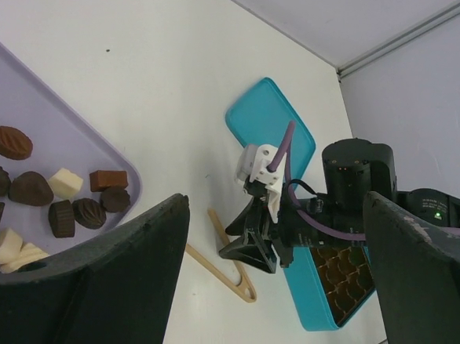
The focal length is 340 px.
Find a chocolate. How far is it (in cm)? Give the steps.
Location: (9, 142)
Endpoints: (3, 155), (16, 128)
Apparent span = sqrt((16 - 3)^2 + (155 - 128)^2) = 30 px
Physical span: about 2.6 cm
Distance = focal length * physical span / apparent span = 340 * 2.6 / 30 = 29.5 cm
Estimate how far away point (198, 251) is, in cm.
43.1
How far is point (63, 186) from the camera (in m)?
0.317
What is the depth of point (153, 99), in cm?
45.9
